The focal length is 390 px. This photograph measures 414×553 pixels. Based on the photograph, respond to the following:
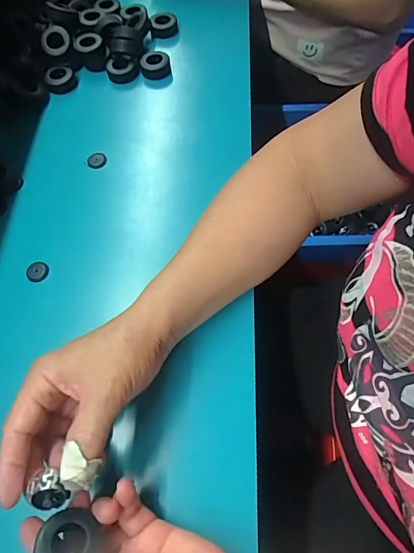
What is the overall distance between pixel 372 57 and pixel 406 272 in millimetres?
647

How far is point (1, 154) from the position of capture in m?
0.451

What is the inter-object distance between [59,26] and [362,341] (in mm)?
566

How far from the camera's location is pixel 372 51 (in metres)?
0.709

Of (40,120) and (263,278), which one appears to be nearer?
(263,278)

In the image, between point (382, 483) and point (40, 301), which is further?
point (40, 301)

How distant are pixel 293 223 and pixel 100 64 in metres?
0.394

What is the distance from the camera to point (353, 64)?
28.16 inches

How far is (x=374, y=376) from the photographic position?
0.294 m

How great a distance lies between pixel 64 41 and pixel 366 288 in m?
0.518

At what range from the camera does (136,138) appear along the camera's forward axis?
47.3 centimetres

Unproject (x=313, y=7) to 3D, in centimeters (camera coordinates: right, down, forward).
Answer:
(18.2, -45.9, 66.9)

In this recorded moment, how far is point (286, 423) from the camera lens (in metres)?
0.516

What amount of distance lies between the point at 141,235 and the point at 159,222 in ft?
0.081

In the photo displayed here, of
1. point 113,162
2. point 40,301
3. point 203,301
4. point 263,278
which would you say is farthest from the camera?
point 113,162

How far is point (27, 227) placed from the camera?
42.4 centimetres

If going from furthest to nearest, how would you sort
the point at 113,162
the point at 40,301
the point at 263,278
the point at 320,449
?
the point at 320,449 → the point at 113,162 → the point at 40,301 → the point at 263,278

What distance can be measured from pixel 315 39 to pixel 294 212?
536 mm

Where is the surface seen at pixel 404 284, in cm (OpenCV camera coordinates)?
(12.1, 0.5, 24.0)

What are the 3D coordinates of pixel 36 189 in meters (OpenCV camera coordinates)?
(-0.195, -0.099, 0.446)

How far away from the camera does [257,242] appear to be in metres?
0.320

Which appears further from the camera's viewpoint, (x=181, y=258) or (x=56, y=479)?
(x=181, y=258)

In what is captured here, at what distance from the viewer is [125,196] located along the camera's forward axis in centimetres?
41.7
